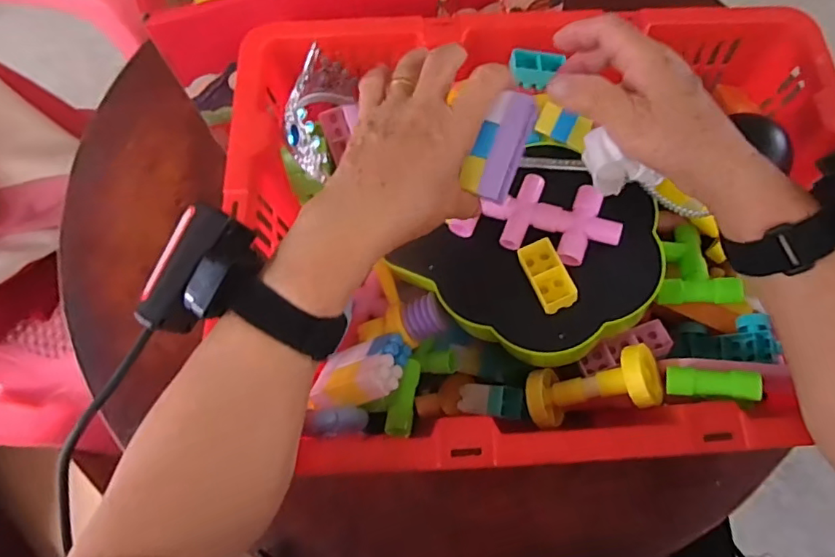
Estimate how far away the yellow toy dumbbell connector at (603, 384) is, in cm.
39.1
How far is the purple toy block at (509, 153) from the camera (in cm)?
35.0
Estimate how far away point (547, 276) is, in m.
0.360
